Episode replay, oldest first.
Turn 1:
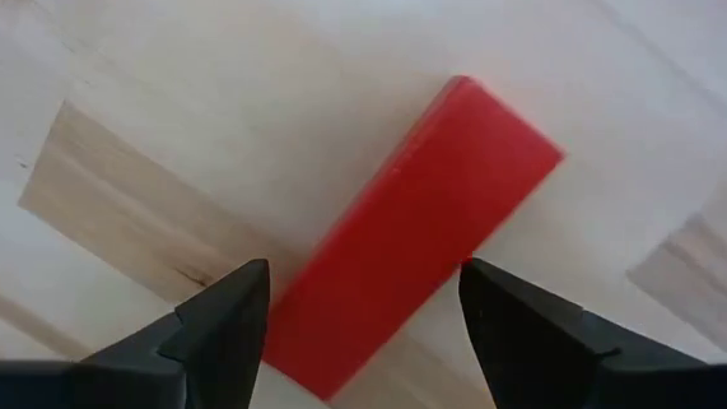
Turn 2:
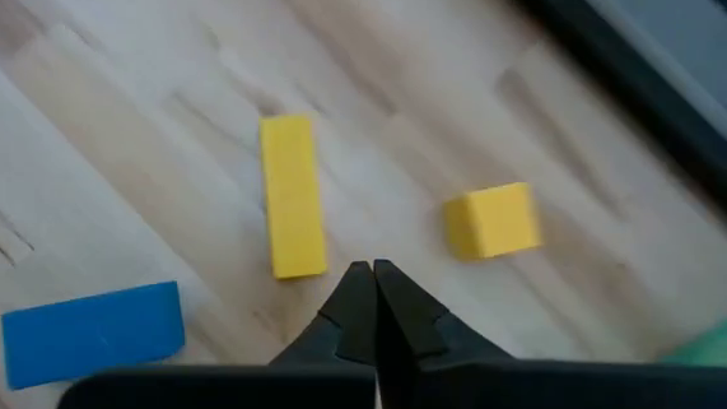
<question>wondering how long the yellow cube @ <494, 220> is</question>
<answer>43 millimeters.</answer>
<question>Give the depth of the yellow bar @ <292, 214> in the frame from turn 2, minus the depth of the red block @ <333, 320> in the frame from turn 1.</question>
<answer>76 millimeters.</answer>
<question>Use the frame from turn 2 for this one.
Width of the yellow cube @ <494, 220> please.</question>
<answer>30 millimeters.</answer>
